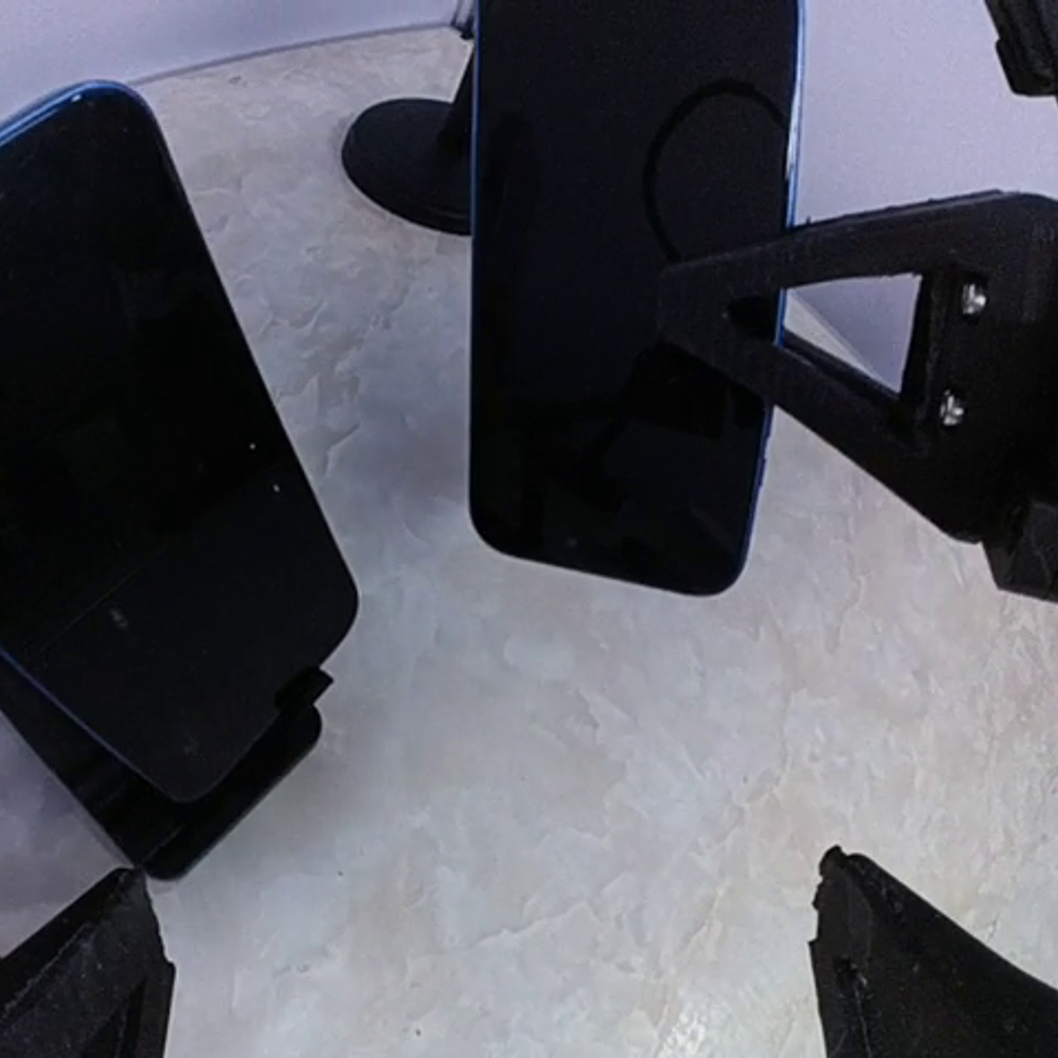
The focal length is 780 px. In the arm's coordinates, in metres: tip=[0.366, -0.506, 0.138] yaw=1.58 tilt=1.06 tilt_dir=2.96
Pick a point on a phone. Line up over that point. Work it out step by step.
Phone: pixel (14, 364)
Going straight down, the gripper lands at: (341, 946)
Error right in the picture ~ -0.076 m
Error up in the picture ~ 0.068 m
Picture right, in the arm's axes = (cos(yaw), sin(yaw)) = (cos(1.58), sin(1.58)) = (-0.009, 1.000)
Picture up, in the arm's axes = (-sin(yaw), cos(yaw)) = (-1.000, -0.009)
Move = error right * picture right + error up * picture up = -0.076 * (-0.009, 1.000) + 0.068 * (-1.000, -0.009) = (-0.067, -0.077) m
New position = tip + move = (0.366, -0.506) + (-0.067, -0.077) = (0.299, -0.583) m
Length of the move = sqrt((-0.067)**2 + (-0.077)**2) = 0.102 m
Lined up before moving (within 0.02 m)? 0.102 >= 0.02, so no
